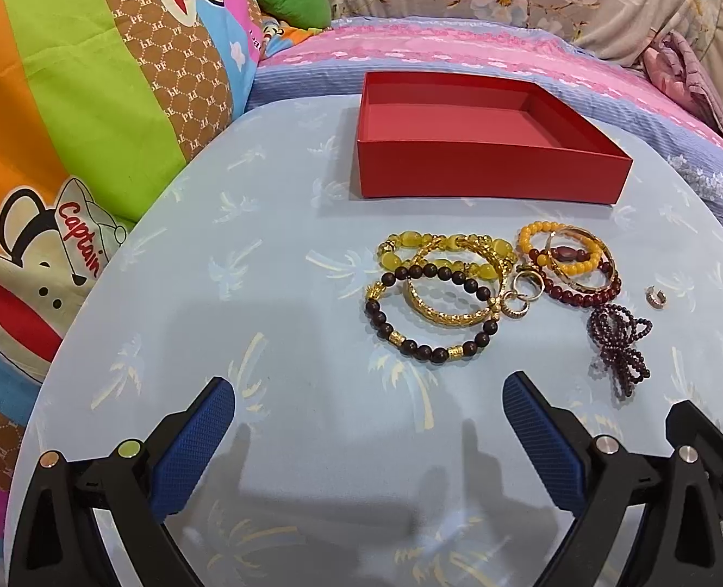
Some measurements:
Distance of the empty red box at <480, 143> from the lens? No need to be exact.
About 8 in

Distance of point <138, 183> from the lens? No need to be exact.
About 11 in

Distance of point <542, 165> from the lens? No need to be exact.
About 9 in

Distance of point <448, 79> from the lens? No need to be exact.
About 15 in

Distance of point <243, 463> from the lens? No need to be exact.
About 5 in

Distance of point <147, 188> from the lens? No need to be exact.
About 12 in

